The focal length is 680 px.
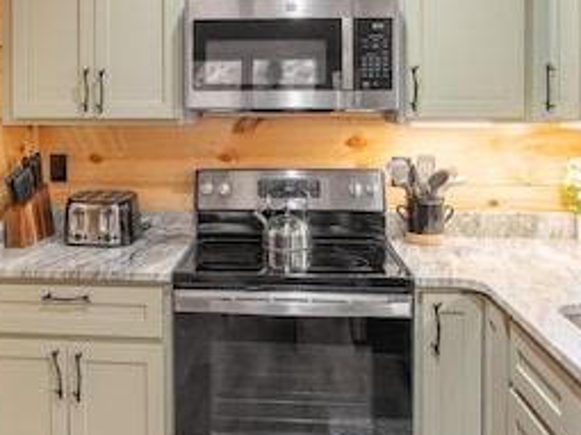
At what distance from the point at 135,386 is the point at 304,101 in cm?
106

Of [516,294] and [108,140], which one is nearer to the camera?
[516,294]

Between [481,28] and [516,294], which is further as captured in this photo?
[481,28]

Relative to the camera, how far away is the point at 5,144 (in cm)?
241

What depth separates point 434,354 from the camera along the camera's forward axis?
7.14ft

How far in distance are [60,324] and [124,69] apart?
89cm

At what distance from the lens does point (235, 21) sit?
7.28 ft

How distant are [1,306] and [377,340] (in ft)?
3.86

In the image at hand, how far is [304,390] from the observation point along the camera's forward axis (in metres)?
2.18

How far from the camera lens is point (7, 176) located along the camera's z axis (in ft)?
7.77

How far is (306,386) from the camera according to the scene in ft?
7.13

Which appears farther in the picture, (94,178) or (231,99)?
(94,178)

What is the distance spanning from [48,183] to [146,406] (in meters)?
1.02

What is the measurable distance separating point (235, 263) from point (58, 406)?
0.72 metres

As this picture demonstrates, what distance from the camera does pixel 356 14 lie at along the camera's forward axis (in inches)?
87.0

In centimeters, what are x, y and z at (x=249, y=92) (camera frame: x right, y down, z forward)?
(-14, -43, 225)

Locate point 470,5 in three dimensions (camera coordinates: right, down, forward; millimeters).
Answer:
(604, -726, 2291)

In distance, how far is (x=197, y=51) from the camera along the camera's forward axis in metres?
2.23

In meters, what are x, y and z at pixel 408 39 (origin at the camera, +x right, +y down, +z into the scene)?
(0.40, -0.61, 2.30)

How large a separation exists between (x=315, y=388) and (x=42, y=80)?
1397 mm

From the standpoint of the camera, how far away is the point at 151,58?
7.56 ft
